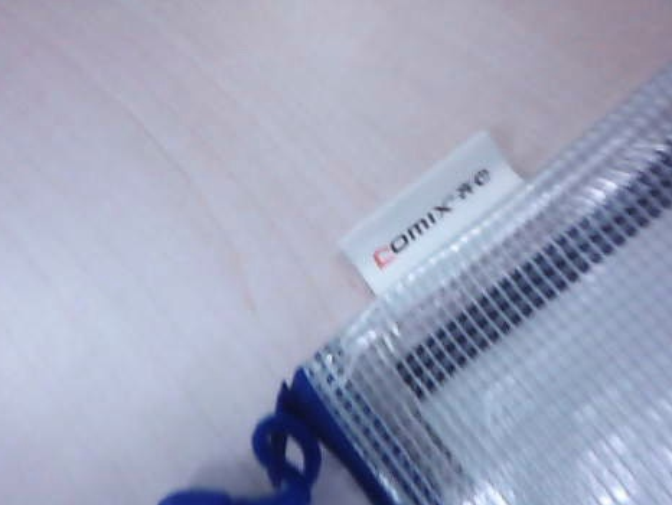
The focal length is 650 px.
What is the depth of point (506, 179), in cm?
15.4
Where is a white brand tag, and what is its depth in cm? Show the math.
Location: (430, 215)
Opposite edges: (357, 269), (502, 156)
Size in pixels = sqrt((502 - 357)**2 + (269 - 156)**2) = 184 px
True size ~ 4.3 cm
Distance from the camera = focal length * true size / size in pixels = 650 * 4.3 / 184 = 15.2 cm
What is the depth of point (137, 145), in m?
0.199
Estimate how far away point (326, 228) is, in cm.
16.9
